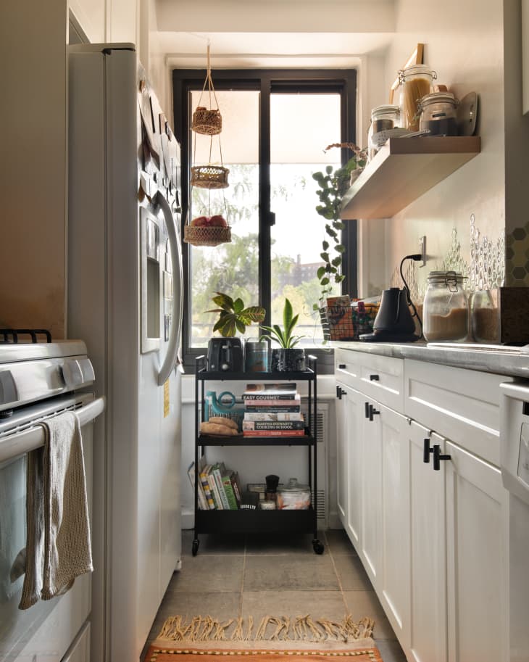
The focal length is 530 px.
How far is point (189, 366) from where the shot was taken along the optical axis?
302cm

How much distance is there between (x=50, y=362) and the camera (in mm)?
1099

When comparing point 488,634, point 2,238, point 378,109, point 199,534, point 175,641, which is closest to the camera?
point 488,634

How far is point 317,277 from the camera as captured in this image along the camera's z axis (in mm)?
3080

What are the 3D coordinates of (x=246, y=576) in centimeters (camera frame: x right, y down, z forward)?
(-7, 103, 223)

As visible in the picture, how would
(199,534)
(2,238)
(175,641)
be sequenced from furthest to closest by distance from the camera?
(199,534) → (175,641) → (2,238)

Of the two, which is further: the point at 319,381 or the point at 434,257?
the point at 319,381

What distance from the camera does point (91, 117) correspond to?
1456 millimetres

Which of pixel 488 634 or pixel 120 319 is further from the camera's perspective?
pixel 120 319

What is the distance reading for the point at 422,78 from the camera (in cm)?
211

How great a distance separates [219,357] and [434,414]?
57.7 inches

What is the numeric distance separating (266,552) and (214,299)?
126cm

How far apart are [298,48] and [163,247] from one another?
5.79ft

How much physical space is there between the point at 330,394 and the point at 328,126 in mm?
1560

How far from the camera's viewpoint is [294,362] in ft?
8.63

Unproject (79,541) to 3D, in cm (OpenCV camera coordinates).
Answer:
(-37, 42, 106)

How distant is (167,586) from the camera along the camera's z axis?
6.51 feet

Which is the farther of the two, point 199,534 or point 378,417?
point 199,534

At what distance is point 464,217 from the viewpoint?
193 cm

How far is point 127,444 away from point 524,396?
1076 millimetres

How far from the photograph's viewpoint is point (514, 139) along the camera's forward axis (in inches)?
63.4

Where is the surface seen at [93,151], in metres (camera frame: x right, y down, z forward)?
(-0.47, -0.49, 1.46)

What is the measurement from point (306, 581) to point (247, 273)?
1647 millimetres
